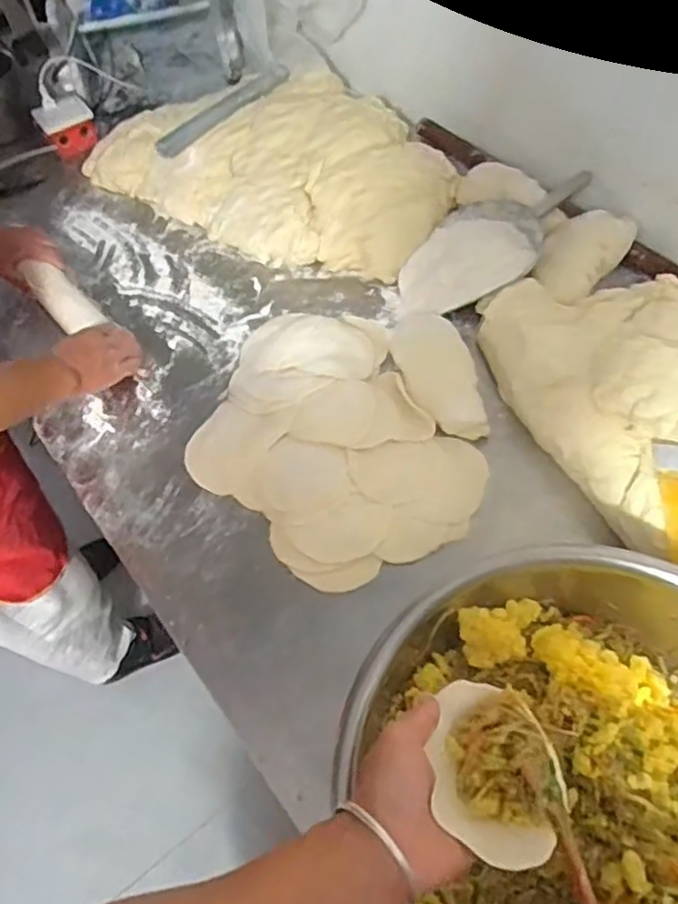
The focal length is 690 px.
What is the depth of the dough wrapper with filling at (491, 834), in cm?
44.4
